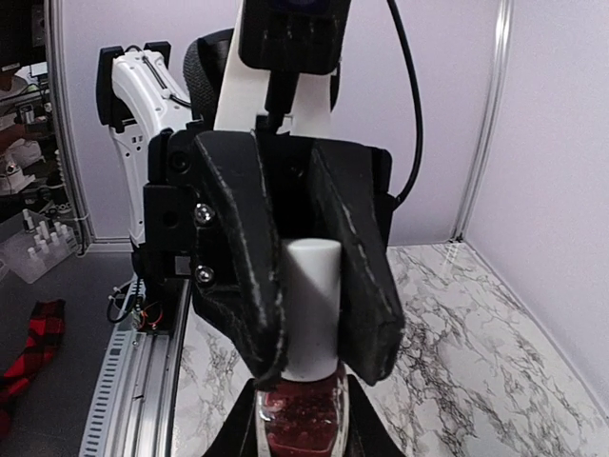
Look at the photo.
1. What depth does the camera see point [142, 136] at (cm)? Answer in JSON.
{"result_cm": 41.3}
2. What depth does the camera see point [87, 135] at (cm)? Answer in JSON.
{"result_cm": 62.2}
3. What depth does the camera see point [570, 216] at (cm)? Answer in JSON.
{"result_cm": 51.0}
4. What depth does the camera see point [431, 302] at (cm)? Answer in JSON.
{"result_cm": 62.2}
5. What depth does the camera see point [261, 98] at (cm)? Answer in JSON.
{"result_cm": 12.0}
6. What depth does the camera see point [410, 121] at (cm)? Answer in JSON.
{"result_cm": 73.0}
